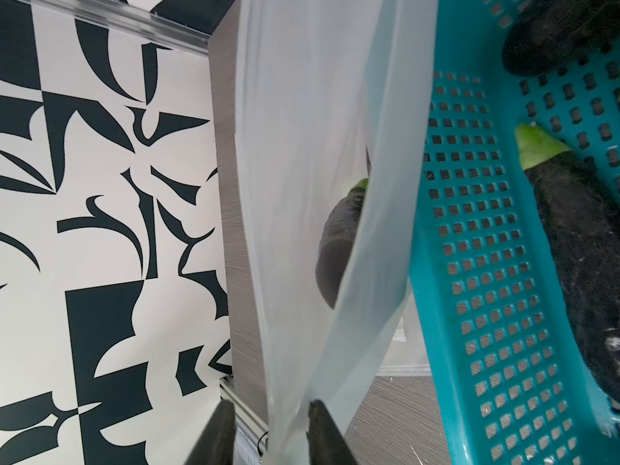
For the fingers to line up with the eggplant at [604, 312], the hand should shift 17 cm to the right.
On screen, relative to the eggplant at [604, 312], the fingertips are lower.
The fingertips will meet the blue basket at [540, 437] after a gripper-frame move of 15 cm to the right, 8 cm down and 4 cm forward.
